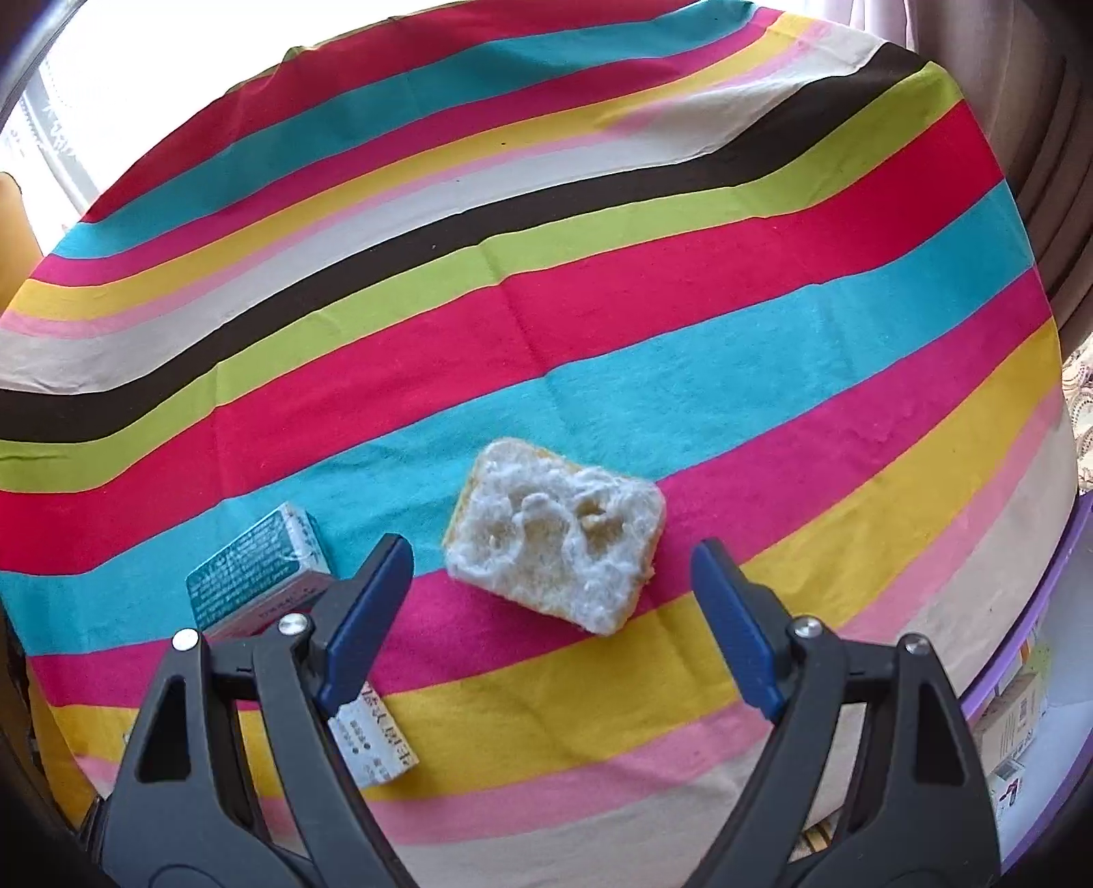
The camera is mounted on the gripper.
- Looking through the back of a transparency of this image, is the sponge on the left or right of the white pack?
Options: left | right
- left
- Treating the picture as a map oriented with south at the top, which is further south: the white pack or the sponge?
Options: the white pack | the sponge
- the sponge
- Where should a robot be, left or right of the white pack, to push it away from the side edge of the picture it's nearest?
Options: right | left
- left
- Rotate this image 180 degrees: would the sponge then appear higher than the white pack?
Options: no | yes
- no
